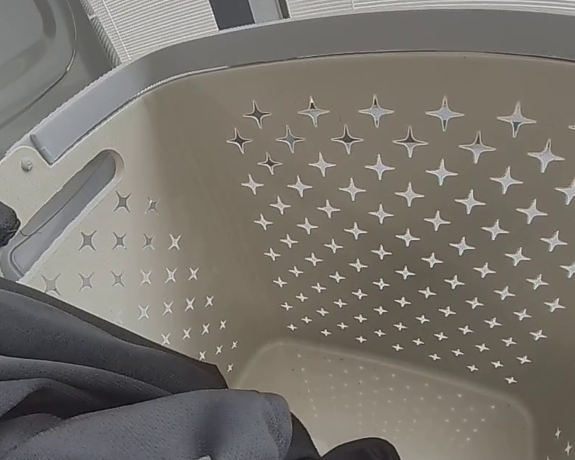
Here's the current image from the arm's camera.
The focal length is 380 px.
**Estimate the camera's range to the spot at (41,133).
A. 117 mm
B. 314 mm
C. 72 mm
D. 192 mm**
D

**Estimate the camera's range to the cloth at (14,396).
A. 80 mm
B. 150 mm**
A

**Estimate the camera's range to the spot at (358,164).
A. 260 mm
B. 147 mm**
A

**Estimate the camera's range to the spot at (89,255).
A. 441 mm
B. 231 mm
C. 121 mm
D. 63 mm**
B

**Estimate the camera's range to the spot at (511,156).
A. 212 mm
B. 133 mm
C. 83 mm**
A

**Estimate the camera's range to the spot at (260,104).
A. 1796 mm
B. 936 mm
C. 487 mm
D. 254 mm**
D

